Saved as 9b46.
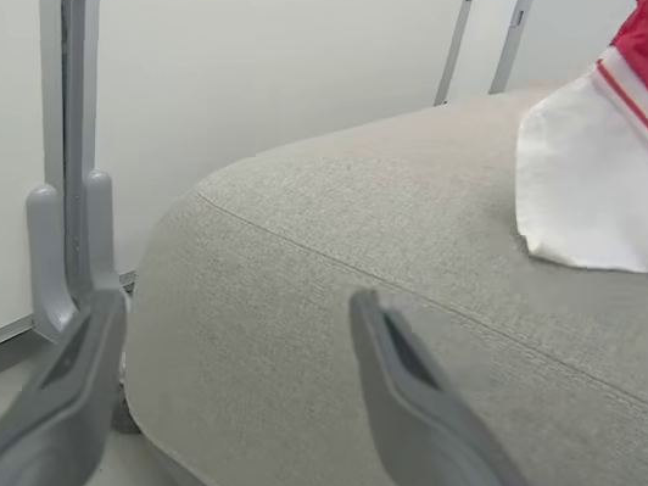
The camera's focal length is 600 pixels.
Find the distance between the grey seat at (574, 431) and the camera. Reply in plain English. The camera is 30.7 centimeters from the grey seat at (574, 431).
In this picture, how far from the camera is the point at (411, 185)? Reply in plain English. Somewhere near 44.9 centimeters.
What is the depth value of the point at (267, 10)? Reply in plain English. About 85.5 centimeters from the camera.
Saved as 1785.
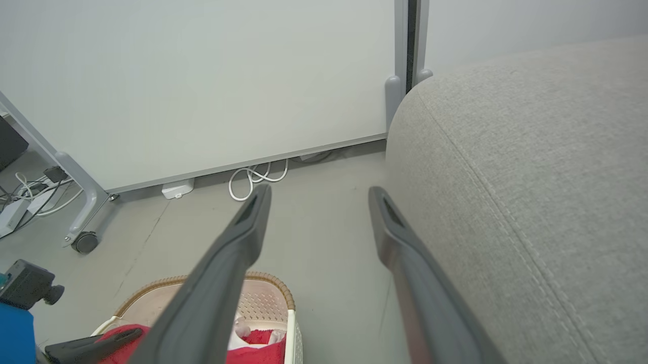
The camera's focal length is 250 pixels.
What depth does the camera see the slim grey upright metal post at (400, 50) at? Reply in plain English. About 58.2 centimeters from the camera.
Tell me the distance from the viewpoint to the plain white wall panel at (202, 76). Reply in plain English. I'd say 58.3 centimeters.
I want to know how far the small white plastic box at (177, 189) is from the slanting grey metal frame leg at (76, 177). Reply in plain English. Approximately 28.7 centimeters.
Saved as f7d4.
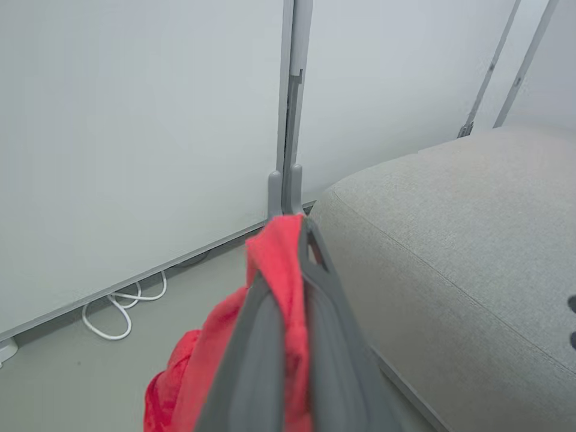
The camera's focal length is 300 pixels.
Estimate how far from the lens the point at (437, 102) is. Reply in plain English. Approximately 112.4 centimeters.
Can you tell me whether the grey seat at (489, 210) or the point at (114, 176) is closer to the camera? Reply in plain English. The grey seat at (489, 210).
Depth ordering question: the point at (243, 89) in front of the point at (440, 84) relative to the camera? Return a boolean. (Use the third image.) true
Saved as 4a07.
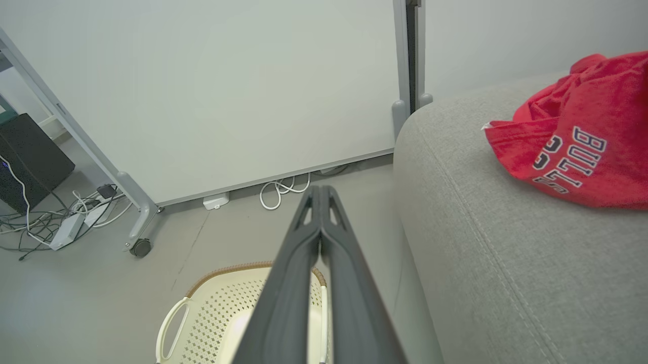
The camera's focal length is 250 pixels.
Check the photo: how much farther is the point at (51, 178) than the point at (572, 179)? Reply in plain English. Around 133.0 centimeters, I think.
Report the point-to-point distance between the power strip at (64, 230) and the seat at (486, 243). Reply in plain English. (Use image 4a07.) They're about 157.0 centimeters apart.
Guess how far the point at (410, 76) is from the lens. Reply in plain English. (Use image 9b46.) Close to 135.0 centimeters.
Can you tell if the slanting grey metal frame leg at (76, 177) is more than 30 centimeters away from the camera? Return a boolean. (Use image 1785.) true
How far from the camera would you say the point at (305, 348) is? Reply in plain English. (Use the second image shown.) 43.0 centimeters from the camera.
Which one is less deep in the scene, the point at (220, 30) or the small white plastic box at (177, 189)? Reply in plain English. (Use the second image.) The point at (220, 30) is nearer.
